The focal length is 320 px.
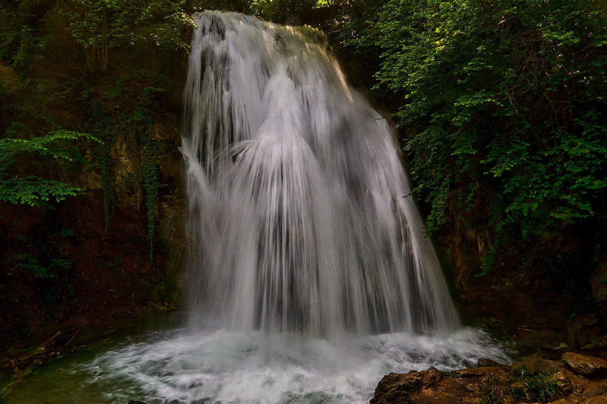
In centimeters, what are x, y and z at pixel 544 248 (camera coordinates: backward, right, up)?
(-680, 520, -100)

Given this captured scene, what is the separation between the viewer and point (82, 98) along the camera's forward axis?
762cm

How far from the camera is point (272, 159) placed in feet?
26.8

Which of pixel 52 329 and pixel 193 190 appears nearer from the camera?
pixel 52 329

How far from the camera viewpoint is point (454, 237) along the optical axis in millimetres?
8039

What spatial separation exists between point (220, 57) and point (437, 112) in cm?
720

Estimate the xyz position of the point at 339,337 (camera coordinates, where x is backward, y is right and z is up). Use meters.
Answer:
(-6.69, 0.76, -2.89)

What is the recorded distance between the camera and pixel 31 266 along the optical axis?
634cm

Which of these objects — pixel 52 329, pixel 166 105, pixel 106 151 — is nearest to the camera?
pixel 52 329

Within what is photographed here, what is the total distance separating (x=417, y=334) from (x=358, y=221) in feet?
9.49

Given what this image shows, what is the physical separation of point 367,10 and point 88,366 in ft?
44.8

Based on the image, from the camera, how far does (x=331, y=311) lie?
22.8ft

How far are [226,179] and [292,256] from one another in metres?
2.70

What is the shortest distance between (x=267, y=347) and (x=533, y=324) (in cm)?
583

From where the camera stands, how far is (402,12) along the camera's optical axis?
8.83 meters

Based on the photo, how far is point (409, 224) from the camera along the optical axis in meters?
8.21

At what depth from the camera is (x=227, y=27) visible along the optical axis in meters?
11.1

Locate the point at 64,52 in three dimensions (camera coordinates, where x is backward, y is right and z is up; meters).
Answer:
(-7.85, -5.95, 3.73)

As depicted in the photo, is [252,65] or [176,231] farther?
[252,65]

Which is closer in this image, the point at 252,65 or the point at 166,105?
the point at 166,105

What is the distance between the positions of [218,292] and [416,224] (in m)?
5.29

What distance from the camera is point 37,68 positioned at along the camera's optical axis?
24.1 ft

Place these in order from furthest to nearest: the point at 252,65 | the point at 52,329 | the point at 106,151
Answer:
1. the point at 252,65
2. the point at 106,151
3. the point at 52,329
